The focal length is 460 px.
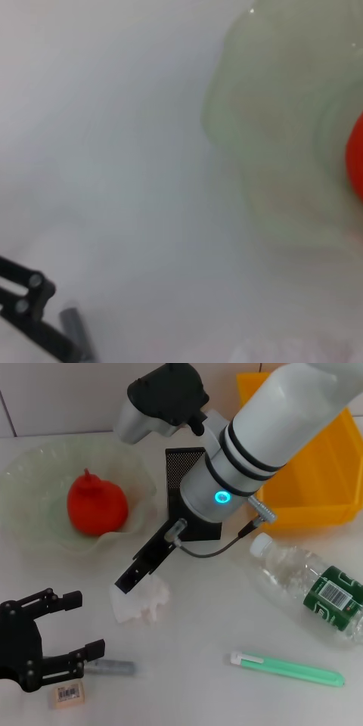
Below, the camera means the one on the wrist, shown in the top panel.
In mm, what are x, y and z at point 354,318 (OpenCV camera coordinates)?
(92, 73, 246)

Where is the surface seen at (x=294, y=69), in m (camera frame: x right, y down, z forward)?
(0.074, -0.073, 0.303)

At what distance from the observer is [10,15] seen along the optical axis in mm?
441

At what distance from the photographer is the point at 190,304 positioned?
0.272 m

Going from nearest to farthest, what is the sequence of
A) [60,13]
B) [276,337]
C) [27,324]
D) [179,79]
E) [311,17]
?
[27,324] → [276,337] → [311,17] → [179,79] → [60,13]

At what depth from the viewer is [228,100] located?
330mm

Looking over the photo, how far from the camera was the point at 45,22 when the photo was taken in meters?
0.423

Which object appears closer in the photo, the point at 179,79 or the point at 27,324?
the point at 27,324

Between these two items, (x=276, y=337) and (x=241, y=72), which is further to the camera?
(x=241, y=72)

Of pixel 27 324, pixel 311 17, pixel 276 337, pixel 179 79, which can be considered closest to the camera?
pixel 27 324

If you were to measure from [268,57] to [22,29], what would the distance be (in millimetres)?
245

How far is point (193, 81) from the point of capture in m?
0.347

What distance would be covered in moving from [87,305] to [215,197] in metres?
0.107

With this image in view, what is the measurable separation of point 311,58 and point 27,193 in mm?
222

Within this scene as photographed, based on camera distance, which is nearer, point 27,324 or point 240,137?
point 27,324

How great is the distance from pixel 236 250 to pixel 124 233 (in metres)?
0.076

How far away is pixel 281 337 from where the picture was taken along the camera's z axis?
0.822 feet

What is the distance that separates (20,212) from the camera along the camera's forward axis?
0.334 meters

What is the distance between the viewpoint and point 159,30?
15.02 inches

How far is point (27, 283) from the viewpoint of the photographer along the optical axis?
19.2cm

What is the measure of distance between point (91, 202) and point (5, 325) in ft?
0.314

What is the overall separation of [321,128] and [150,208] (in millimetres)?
123

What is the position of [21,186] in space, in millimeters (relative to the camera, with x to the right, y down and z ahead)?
(-120, 4, 345)
